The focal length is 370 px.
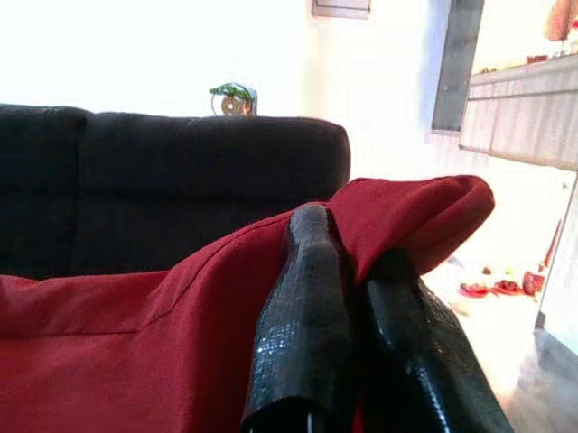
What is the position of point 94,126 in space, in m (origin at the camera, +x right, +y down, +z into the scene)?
(-0.454, -0.198, 0.853)

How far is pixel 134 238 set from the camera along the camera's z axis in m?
0.840

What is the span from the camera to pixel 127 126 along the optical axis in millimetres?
850

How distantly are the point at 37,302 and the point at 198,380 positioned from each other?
0.080 meters

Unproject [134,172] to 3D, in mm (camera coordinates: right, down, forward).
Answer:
(-358, -89, 846)

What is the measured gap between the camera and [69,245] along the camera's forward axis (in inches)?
32.99

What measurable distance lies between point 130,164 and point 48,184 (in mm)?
197

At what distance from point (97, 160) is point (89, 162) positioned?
1.8cm

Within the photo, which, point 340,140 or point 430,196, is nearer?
point 430,196

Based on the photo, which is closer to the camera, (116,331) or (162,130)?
(116,331)

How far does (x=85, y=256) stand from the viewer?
0.836m

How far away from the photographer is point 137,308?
4.67 inches

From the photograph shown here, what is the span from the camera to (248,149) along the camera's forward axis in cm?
84.9

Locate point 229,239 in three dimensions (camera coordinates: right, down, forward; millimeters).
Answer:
(-16, 8, 101)

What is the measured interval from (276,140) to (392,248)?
80.5cm

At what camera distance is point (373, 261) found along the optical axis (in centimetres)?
6.5

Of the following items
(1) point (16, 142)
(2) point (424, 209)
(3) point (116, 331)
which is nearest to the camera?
(2) point (424, 209)

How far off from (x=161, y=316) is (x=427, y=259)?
77mm

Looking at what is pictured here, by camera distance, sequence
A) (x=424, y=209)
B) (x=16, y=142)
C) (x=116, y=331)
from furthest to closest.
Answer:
(x=16, y=142), (x=116, y=331), (x=424, y=209)

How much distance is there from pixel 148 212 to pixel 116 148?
16.4 centimetres

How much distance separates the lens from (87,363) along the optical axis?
0.360 feet

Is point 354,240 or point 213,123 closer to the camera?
point 354,240

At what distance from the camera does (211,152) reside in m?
0.846
